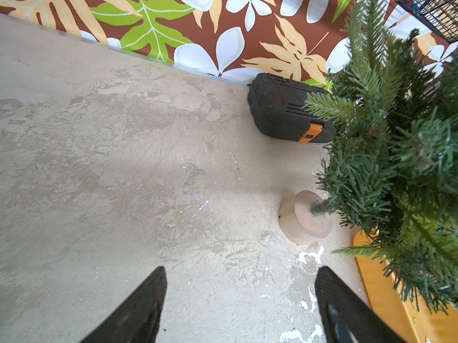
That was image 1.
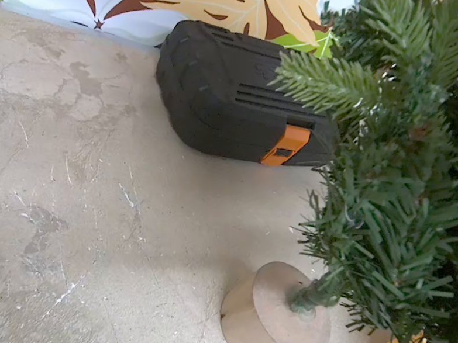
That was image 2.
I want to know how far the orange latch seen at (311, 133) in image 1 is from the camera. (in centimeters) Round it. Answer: 43 centimeters.
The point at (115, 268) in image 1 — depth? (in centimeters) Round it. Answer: 23 centimeters.
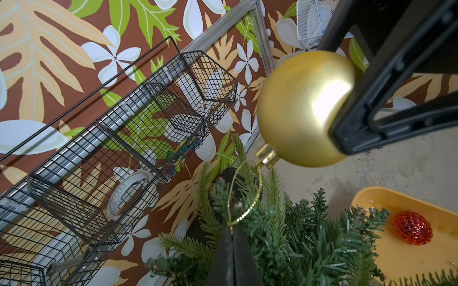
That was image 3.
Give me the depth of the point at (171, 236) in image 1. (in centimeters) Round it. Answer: 27 centimeters.
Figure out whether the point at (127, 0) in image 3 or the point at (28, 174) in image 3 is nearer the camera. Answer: The point at (28, 174) in image 3.
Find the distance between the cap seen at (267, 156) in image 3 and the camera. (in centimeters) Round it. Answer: 10 centimeters.
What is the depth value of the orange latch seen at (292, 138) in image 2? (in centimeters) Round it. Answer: 46 centimeters.
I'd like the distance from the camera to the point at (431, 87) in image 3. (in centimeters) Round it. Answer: 49 centimeters.
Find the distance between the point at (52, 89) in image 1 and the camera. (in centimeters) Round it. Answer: 31 centimeters.
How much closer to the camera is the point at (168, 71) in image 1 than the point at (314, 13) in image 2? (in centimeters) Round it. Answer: 18 centimeters.
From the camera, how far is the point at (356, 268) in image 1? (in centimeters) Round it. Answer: 34 centimeters.
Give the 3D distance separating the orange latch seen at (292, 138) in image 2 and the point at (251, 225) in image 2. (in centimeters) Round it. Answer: 11 centimeters.
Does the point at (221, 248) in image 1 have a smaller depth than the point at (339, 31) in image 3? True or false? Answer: False.
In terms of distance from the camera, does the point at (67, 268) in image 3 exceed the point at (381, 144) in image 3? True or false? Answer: True.
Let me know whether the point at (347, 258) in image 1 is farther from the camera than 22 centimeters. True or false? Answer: True.
